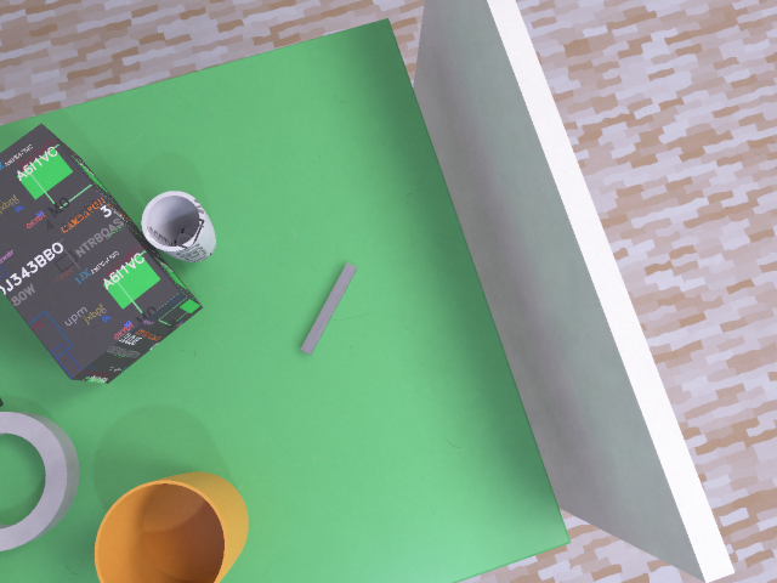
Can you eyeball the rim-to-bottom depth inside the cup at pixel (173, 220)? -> 0.066 meters
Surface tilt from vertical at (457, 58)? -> 0°
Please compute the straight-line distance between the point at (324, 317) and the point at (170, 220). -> 0.157 meters
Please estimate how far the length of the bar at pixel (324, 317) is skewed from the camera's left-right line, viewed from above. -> 63°
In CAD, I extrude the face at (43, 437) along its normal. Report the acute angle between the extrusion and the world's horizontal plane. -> 90°
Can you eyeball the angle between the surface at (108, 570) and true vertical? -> 0°
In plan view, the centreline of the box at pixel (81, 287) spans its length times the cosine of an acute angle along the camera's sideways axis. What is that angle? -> 50°
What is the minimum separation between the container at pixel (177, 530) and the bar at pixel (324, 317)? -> 0.126 meters
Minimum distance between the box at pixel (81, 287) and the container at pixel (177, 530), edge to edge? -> 0.097 meters
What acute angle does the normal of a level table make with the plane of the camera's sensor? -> 80°
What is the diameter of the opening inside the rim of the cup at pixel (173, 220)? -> 0.042 meters
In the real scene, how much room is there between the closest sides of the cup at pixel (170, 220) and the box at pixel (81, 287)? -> 0.006 meters
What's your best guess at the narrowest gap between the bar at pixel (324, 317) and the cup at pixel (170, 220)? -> 0.110 meters
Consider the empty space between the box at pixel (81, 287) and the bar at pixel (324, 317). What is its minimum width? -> 0.095 meters
